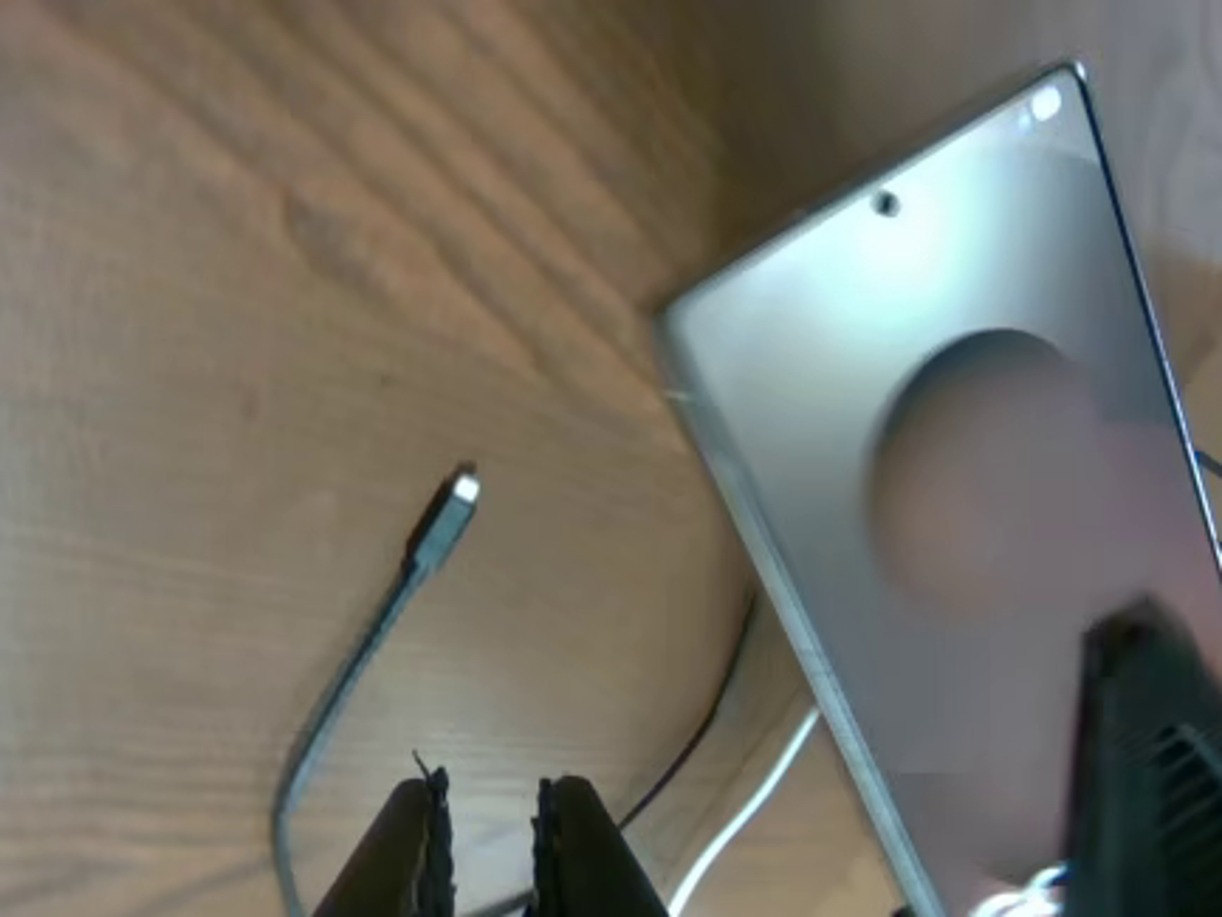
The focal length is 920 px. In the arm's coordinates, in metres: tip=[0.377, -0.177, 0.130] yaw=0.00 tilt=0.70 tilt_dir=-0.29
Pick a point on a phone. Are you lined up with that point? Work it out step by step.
Phone: pixel (918, 379)
Spot straight below the gripper: (34, 350)
Gap right in the image ≈ 0.093 m
Gap up in the image ≈ 0.019 m (measured parallel to the ground, though from here the point appears below the landing spot)
Image right, in the arm's axes = (cos(yaw), sin(yaw)) = (cos(0.00), sin(0.00)) = (1.000, 0.000)
Image up, in the arm's axes = (-sin(yaw), cos(yaw)) = (0.000, 1.000)
Move = gap right × image right + gap up × image up = 0.093 × (1.000, 0.000) + 0.019 × (0.000, 1.000) = (0.093, 0.019) m
Target = tip + move = (0.377, -0.177) + (0.093, 0.019) = (0.470, -0.158) m
Length of the move = √(0.093² + 0.019²) = 0.095 m
Lined up (within 0.02 m)? 0.095 ≥ 0.02, so no
